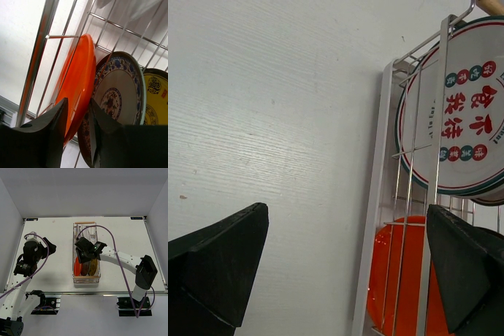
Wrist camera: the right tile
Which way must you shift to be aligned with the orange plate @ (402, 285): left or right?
right
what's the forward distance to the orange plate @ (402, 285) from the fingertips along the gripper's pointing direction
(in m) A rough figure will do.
0.03 m
